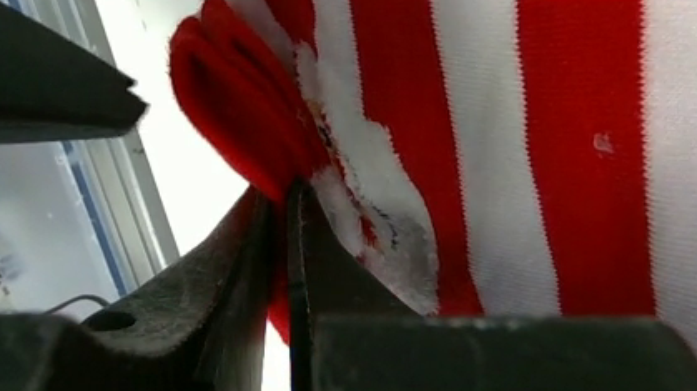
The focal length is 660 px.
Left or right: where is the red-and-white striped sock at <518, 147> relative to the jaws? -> right
